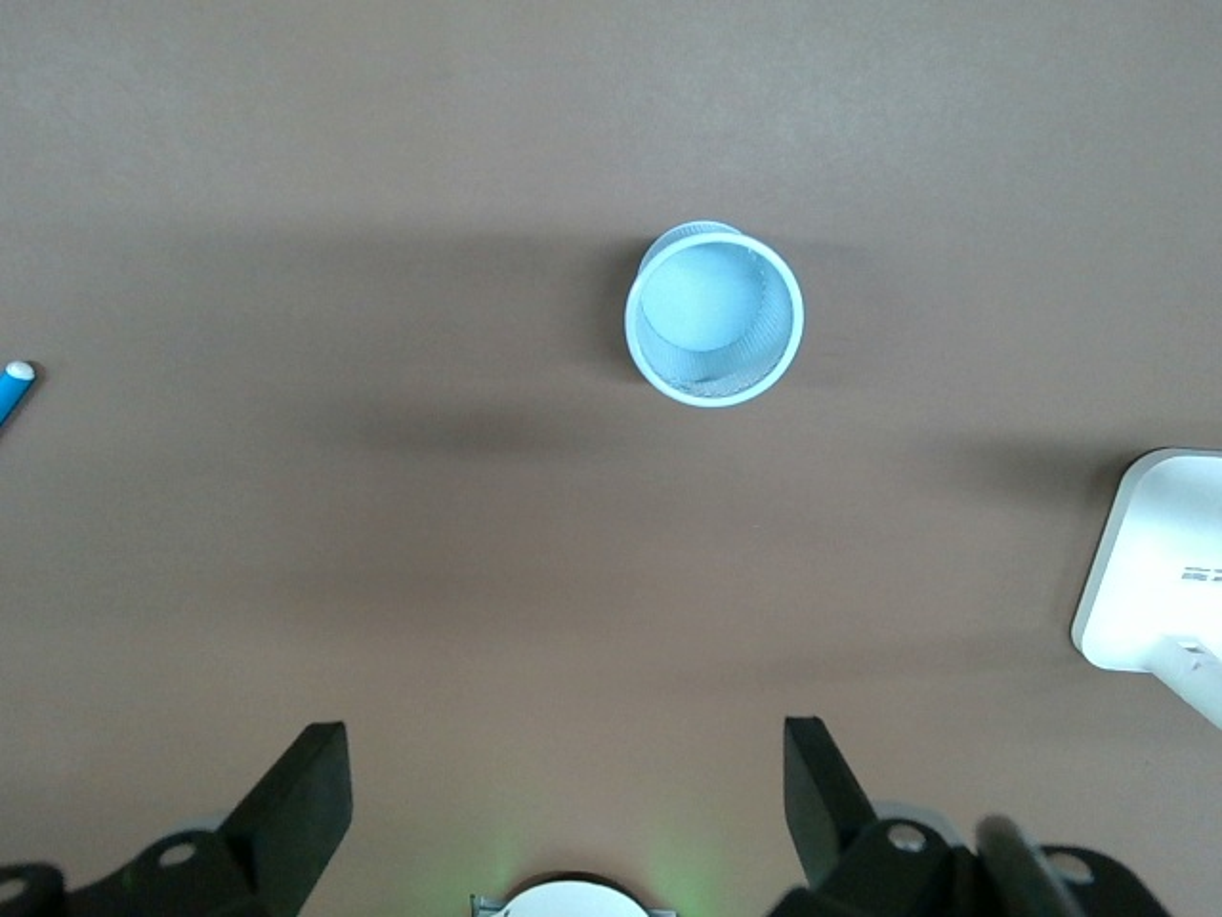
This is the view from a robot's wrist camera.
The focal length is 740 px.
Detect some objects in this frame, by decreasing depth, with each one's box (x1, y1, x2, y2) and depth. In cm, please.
- white plastic device: [1071, 449, 1222, 728]; 51.2 cm
- blue pen: [0, 361, 34, 426]; 48.6 cm
- light blue mesh cup: [624, 222, 804, 407]; 46.6 cm

